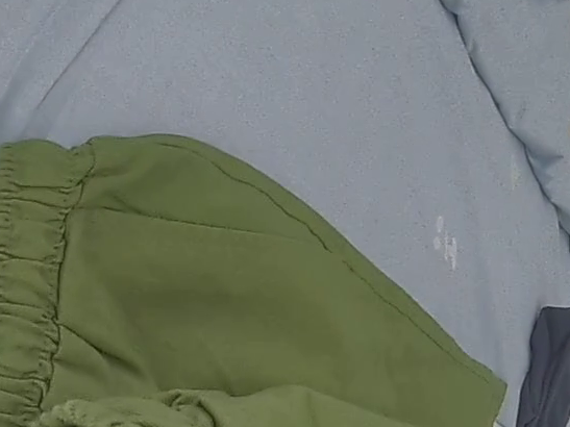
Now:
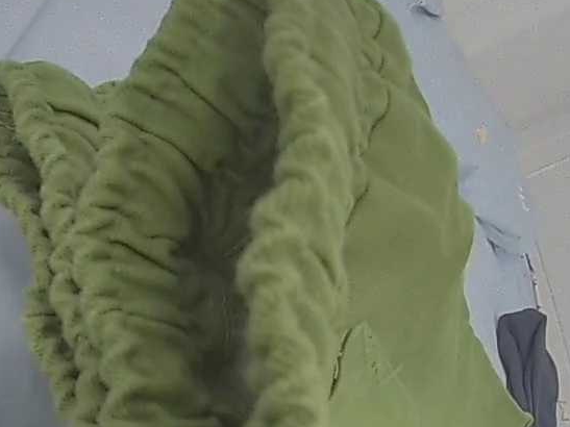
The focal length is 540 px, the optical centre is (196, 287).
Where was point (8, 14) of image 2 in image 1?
[85, 15]
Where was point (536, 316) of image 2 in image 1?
out of view
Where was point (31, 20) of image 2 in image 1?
[104, 18]
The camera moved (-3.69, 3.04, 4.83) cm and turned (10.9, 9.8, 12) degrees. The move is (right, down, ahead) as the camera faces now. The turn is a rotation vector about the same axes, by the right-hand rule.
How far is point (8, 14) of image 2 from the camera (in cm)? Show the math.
Same point in image 1: (85, 15)
Lens distortion: too large to triangulate
Depth by eye ≈ 15.1 cm
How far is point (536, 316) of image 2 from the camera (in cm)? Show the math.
Same point in image 1: out of view, so can't triangulate
Depth by eye ≈ 56.7 cm
